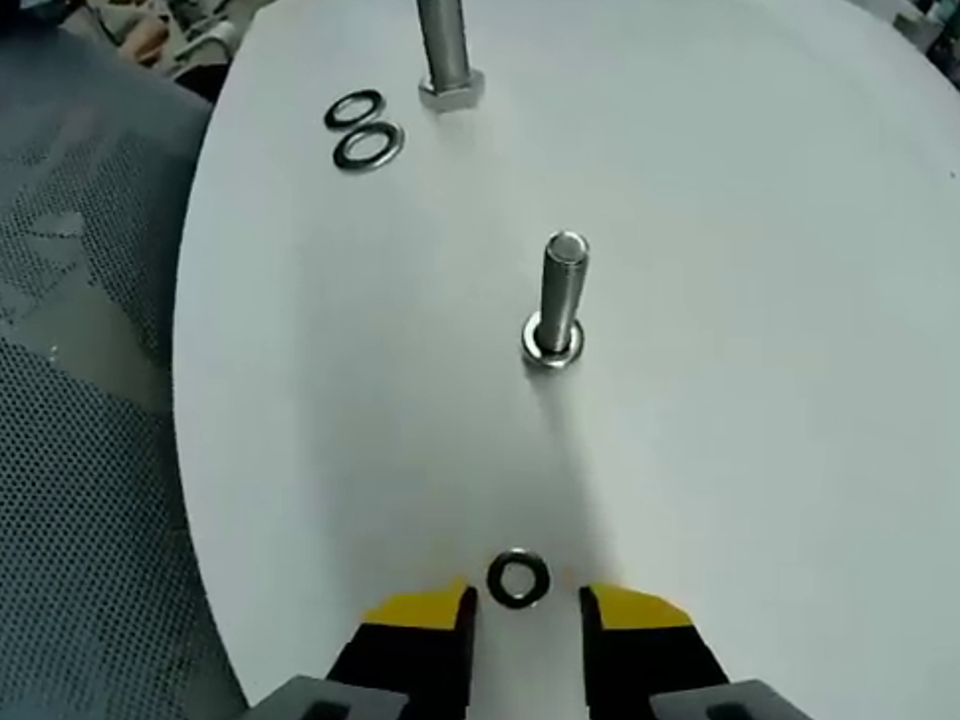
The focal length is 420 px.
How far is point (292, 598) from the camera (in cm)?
12.5
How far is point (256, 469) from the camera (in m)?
0.136
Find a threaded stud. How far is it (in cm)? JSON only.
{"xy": [558, 300], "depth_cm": 10.1}
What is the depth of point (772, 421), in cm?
13.6
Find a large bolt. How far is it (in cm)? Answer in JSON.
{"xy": [445, 48], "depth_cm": 14.2}
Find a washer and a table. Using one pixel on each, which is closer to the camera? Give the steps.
Washer: pixel (518, 576), depth ≈ 12.7 cm
Table: pixel (800, 286), depth ≈ 14.9 cm
Comparison: 12.7 < 14.9
Closer to the camera: washer
